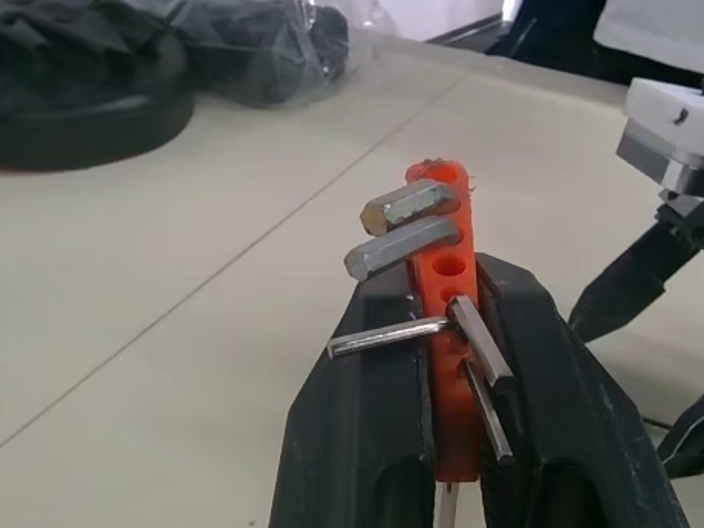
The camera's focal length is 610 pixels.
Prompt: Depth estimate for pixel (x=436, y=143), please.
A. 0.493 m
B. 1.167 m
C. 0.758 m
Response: A.

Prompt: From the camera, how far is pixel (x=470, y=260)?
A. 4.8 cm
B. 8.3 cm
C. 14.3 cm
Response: B.

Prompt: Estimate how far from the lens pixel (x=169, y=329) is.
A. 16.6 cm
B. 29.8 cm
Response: B.

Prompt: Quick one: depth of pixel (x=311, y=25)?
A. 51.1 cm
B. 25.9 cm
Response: A.

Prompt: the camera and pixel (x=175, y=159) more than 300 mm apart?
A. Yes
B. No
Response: A.

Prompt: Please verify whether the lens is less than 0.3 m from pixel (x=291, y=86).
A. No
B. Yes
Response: A.

